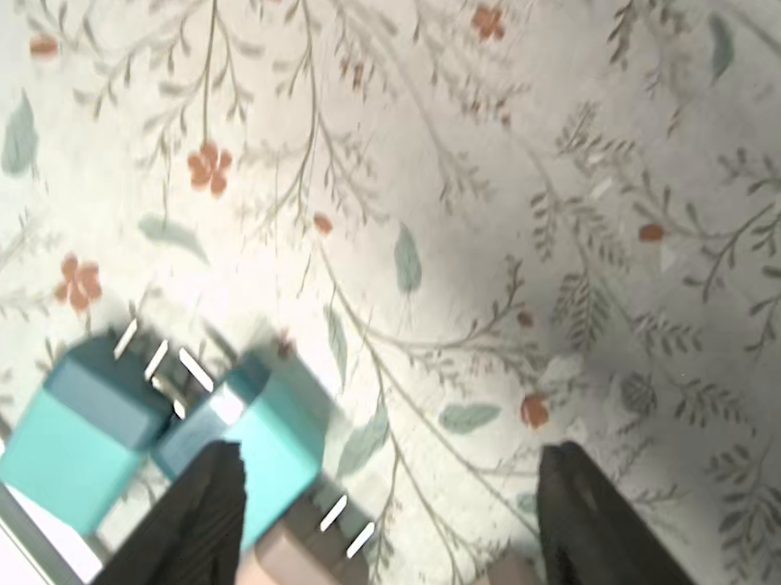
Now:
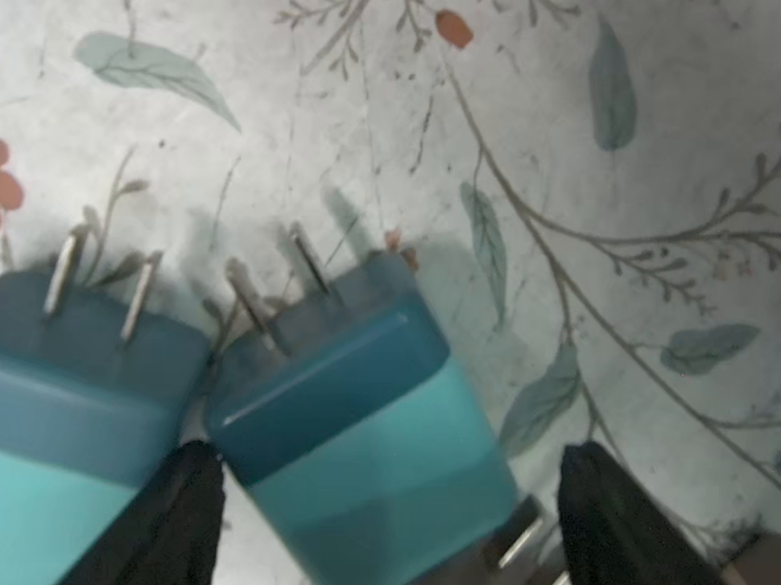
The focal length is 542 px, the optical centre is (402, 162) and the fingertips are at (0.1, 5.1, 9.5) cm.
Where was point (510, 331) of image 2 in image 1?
[348, 393]
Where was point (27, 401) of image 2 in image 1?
[103, 398]
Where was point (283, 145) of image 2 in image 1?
[232, 278]
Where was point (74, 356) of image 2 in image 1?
[124, 381]
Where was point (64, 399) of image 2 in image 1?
[118, 401]
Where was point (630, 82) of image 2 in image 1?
[417, 256]
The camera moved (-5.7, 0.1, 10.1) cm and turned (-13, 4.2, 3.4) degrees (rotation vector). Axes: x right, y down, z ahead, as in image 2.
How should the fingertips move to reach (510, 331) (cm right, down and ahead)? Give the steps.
Match in image 1: (348, 393)
Lens distortion: small
Corrected for the turn = (348, 393) rotated by (13, -4.2, -3.4) degrees = (322, 263)
Parallax in x = 322 - 510 = -188 px
Pixels from centre = 322 - 402 = -80 px
Depth = (focal length * move right - pixels from centre * move ahead) / parallax = (542 * (-5.7) - (-80) * 10.1) / (-188) = (-3089.4 - (-808)) / (-188) = -2281.4 / (-188) = 12.1 cm
Right of the camera: about 2.4 cm
Down from the camera: about 3.5 cm
Offset = (right, down, depth) - fingertips = (2.4, 3.5, 12.1) - (0.1, 5.1, 9.5) = (2.3, -1.6, 2.6) cm
Between the fingers? no
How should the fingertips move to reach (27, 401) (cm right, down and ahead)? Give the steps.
Match in image 1: (103, 398)
Lens distortion: small, but non-square pixels can throw off triangulation
Depth by eye: about 8.1 cm
Right of the camera: about -5.6 cm
Down from the camera: about 3.3 cm
Offset = (right, down, depth) - fingertips = (-5.6, 3.3, 8.1) - (0.1, 5.1, 9.5) = (-5.7, -1.8, -1.4) cm
Between the fingers? no
